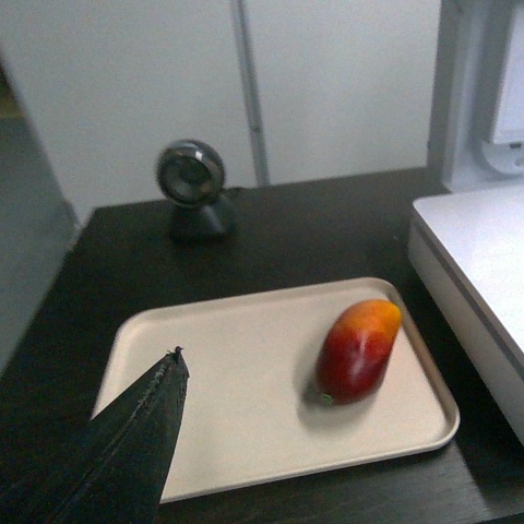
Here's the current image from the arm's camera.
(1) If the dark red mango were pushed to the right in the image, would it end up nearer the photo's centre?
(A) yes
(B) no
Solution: (B) no
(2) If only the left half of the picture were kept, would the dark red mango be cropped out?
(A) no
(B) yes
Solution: (B) yes
